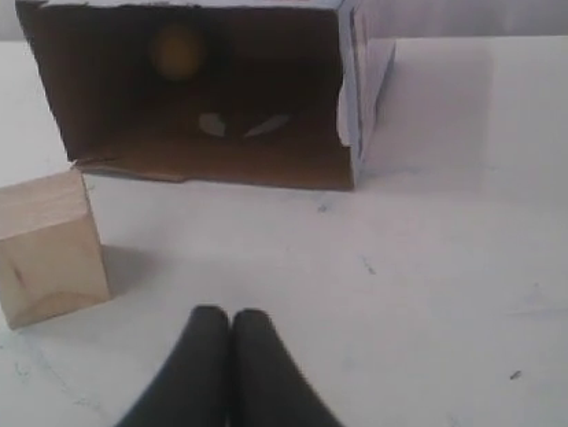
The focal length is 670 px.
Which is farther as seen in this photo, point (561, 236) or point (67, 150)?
point (67, 150)

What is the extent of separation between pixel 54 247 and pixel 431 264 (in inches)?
8.61

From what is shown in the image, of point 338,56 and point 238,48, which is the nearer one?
point 338,56

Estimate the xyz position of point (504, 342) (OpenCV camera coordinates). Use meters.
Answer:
(0.110, 0.064, 0.357)

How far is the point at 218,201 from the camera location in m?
0.49

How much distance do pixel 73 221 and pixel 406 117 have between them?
29.9cm

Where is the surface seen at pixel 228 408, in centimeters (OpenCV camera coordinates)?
(-0.8, 2.7, 9.6)

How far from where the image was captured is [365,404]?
0.33 metres

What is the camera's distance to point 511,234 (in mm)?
426

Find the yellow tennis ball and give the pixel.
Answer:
[179, 50]

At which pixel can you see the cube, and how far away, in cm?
(43,245), 37.3 cm

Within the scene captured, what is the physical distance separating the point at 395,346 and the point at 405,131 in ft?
0.76

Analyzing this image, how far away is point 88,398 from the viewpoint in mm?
348

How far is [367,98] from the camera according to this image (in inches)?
20.13

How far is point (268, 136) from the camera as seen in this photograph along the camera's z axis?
1.794 ft

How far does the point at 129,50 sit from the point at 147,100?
5.3 centimetres

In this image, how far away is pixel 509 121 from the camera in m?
0.54

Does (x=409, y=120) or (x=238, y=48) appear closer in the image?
(x=409, y=120)

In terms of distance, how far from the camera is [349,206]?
1.524 feet
